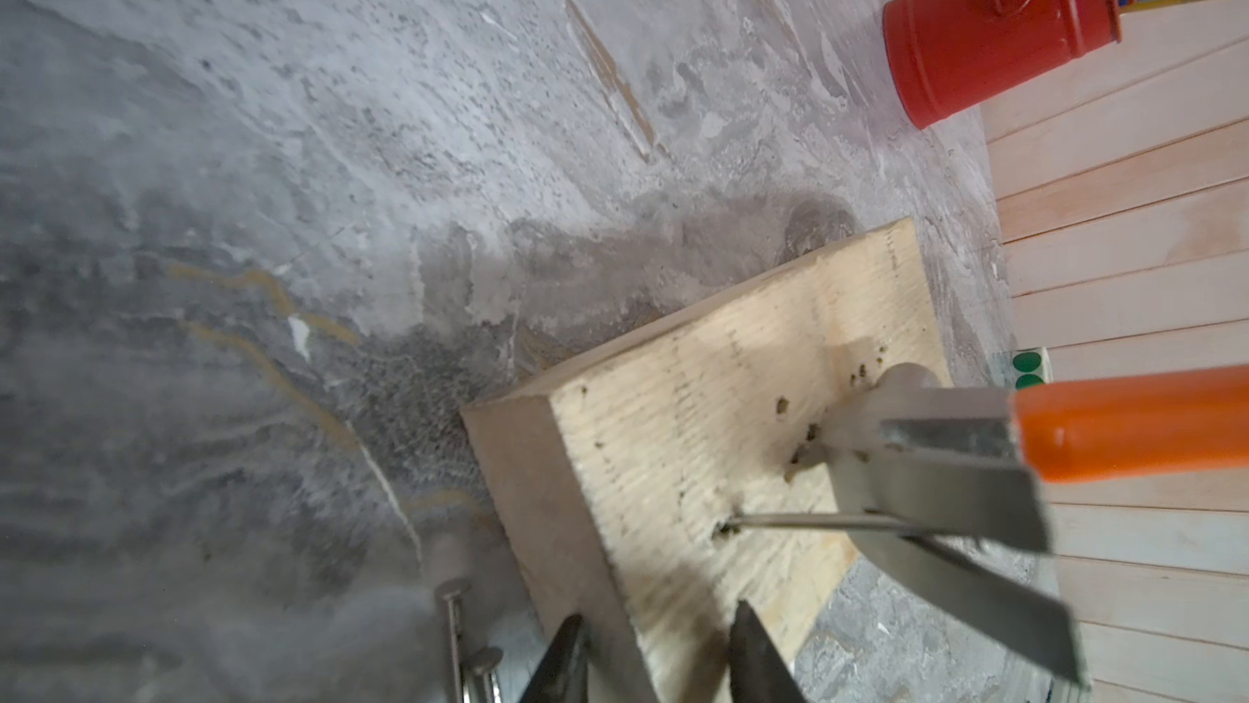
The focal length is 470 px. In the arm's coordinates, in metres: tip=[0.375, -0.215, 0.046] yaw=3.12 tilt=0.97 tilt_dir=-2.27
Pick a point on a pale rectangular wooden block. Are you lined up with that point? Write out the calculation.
Pale rectangular wooden block: at (654, 435)
Going straight down, the gripper lands at: (659, 627)
Offset right in the image ≈ -0.011 m
Offset up in the image ≈ 0.035 m
Image right, in the arm's axes = (cos(yaw), sin(yaw)) = (cos(3.12), sin(3.12)) = (-1.000, 0.022)
Image up, in the arm's axes = (-sin(yaw), cos(yaw)) = (-0.022, -1.000)
Move = offset right * image right + offset up * image up = -0.011 * (-1.000, 0.022) + 0.035 * (-0.022, -1.000) = (0.010, -0.035) m
Goal = tip + move = (0.375, -0.215) + (0.010, -0.035) = (0.385, -0.250) m
Distance to move = sqrt(0.010^2 + (-0.035)^2) = 0.036 m
Lined up (within 0.02 m)? 0.036 >= 0.02, so no
